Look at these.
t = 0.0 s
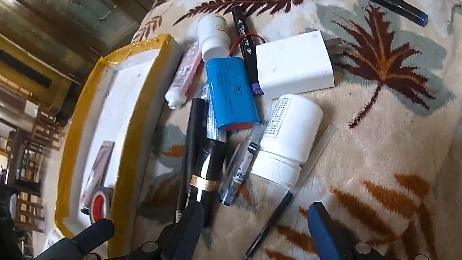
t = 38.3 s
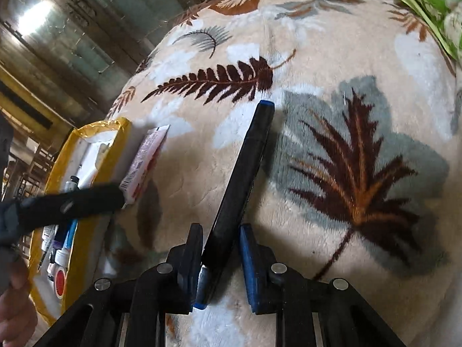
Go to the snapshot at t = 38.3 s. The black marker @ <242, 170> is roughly 15 mm across.
